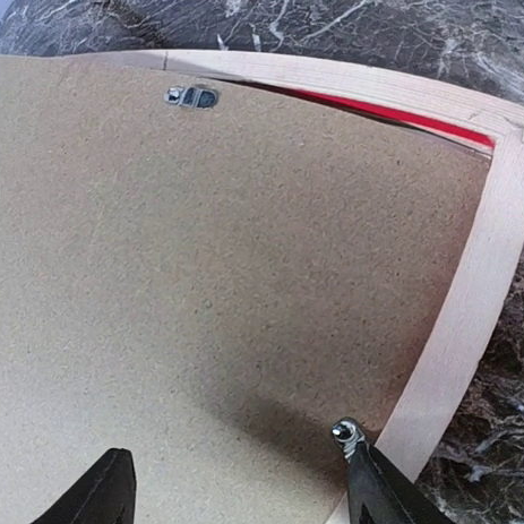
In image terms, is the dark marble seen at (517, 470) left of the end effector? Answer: no
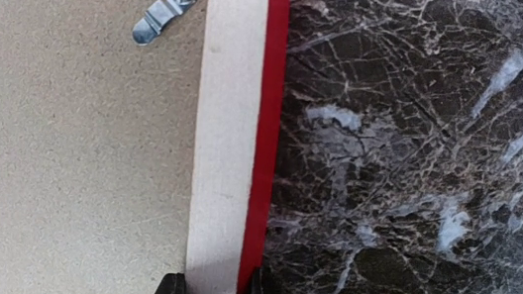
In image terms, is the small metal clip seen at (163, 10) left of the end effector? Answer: yes
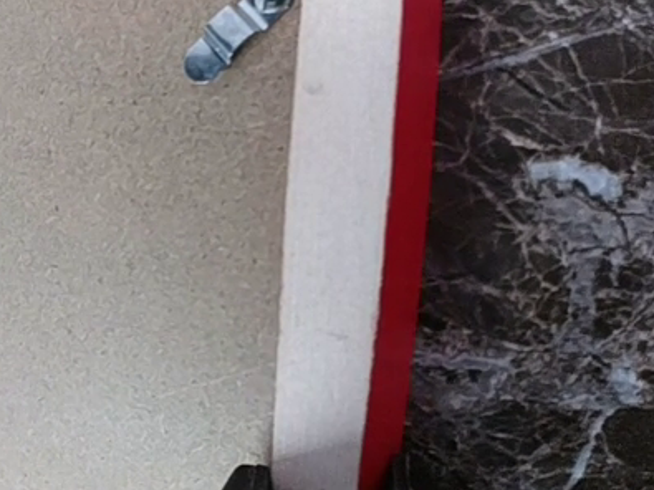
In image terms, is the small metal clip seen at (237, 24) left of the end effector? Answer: yes
